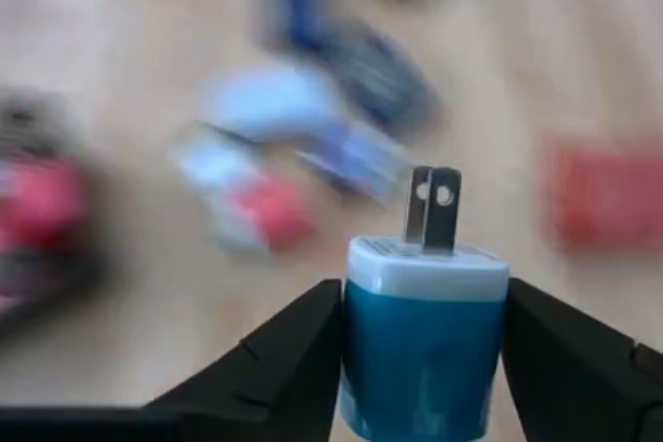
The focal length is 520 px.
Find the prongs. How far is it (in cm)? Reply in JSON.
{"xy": [434, 210], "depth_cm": 10.0}
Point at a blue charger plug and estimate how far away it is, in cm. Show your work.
Position in the image: (423, 346)
Opposite edges: (344, 302), (504, 310)
Apparent size = sqrt((504 - 344)^2 + (310 - 302)^2) = 160 px
Real size: about 2.9 cm
Depth = focal length * real size / apparent size = 520 * 2.9 / 160 = 9.4 cm
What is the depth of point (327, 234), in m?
0.28
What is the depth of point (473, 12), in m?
0.32
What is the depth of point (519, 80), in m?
0.29
